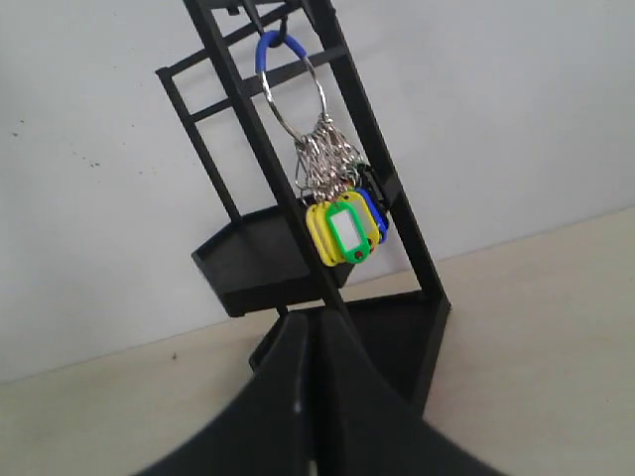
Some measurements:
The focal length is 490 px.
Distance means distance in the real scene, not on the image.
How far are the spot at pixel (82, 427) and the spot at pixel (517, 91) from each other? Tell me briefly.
My estimate is 736 millimeters.
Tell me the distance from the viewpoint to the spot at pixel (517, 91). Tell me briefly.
It's 600 millimeters away.
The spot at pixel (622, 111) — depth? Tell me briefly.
It's 583 millimeters away.
